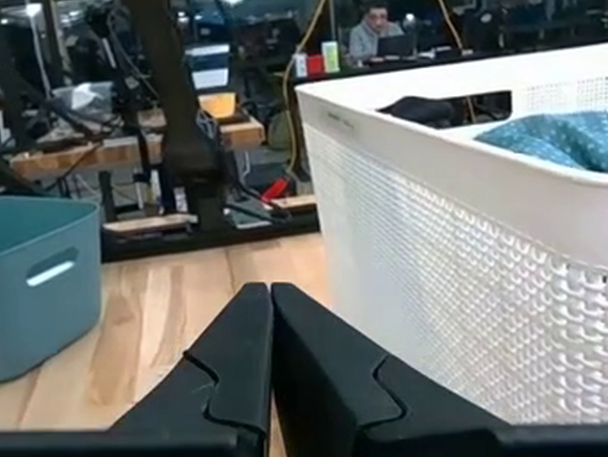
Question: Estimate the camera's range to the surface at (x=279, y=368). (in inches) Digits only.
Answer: 3.6

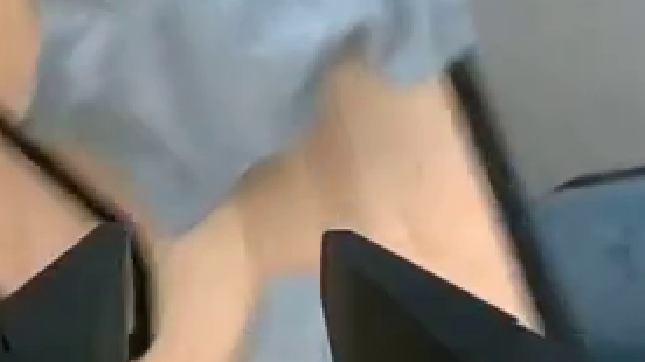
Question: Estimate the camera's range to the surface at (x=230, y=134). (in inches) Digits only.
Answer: 16.4

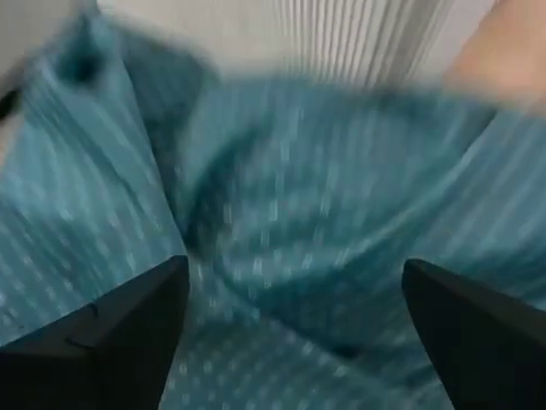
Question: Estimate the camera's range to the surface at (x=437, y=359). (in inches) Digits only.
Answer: 3.5

